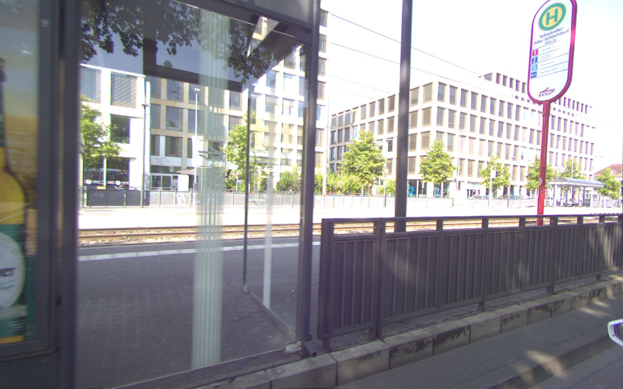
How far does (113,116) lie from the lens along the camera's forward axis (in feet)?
5.42

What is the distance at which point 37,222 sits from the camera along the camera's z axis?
1519 millimetres

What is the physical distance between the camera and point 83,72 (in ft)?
5.21

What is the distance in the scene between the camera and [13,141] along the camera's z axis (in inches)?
58.8

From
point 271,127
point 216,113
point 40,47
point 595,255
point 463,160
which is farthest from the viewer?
point 463,160

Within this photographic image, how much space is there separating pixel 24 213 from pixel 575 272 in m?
5.94

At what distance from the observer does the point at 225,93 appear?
1886mm

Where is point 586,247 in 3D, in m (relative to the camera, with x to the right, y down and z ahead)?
(3.93, 0.70, 4.60)

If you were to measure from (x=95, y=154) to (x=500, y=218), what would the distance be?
22526mm

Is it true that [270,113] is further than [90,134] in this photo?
Yes

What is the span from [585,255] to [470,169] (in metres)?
57.3

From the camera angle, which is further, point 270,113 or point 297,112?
point 270,113

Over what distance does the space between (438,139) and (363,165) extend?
13806 mm

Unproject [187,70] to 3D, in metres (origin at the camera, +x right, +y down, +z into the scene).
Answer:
(-0.71, -0.68, 1.79)

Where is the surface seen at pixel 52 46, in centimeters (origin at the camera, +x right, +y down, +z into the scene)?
(-123, -68, 150)

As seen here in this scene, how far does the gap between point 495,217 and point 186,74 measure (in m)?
22.5

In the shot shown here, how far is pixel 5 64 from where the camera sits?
1478mm

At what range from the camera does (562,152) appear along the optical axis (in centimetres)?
7224

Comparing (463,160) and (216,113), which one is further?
(463,160)

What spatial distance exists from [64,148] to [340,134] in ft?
236

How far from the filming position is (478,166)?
4911 centimetres

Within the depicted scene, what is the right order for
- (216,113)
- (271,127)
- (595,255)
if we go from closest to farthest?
(216,113) < (271,127) < (595,255)

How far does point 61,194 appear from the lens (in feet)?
5.14
